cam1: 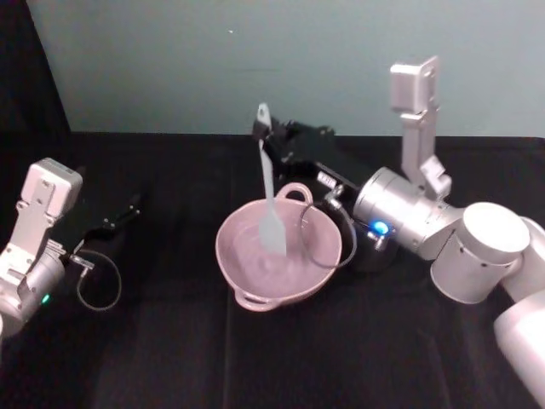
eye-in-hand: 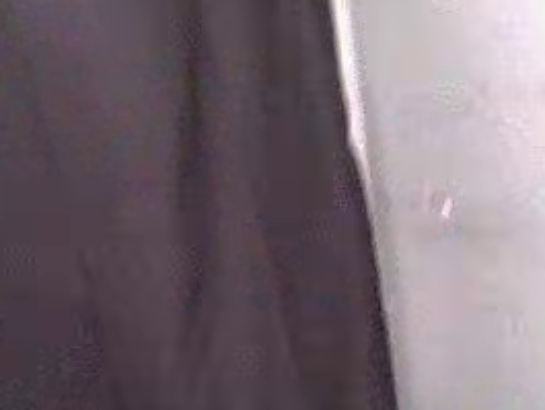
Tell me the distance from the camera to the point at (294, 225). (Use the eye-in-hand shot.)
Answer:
87.8 cm
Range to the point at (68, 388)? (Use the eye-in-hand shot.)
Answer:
83.9 cm
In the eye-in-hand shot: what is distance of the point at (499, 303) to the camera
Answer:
80.7 cm
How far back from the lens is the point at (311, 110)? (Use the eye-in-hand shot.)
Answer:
85.2 cm
